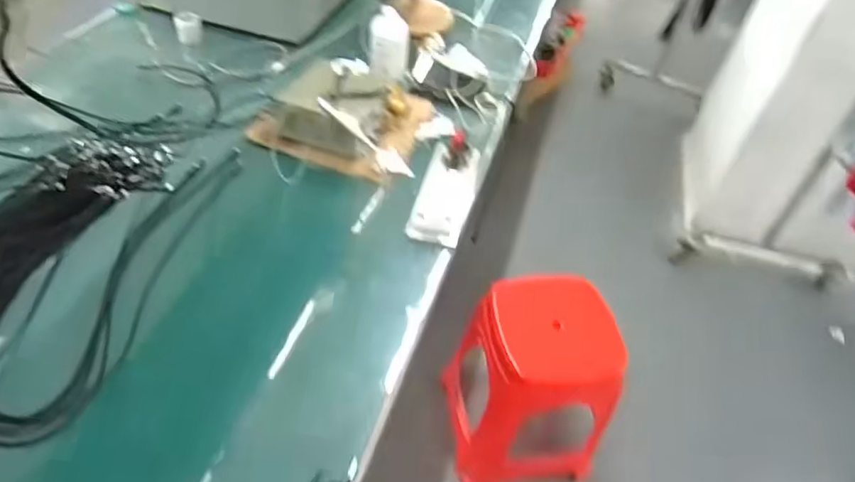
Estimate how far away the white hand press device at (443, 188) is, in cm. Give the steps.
Endpoints: (470, 147), (434, 244)
Physical size ≈ 18.2 cm
Apparent size = √((470 − 434)² + (244 − 147)²) = 103 px
Focal length ≈ 570 px
Depth = focal length × physical size ÷ apparent size = 570 × 18.2 ÷ 103 = 100.7 cm
